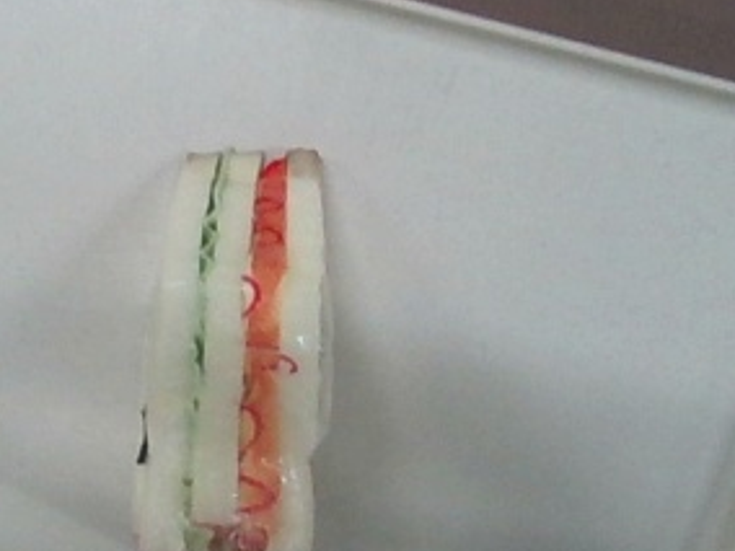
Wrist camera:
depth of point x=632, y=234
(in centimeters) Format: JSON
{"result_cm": 36.2}
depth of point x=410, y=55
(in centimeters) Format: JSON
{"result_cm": 34.5}
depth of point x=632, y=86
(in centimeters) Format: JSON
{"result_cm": 35.4}
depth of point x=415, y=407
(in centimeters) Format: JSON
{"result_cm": 36.3}
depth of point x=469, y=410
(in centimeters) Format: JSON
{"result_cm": 36.5}
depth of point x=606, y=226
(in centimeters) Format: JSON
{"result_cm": 36.0}
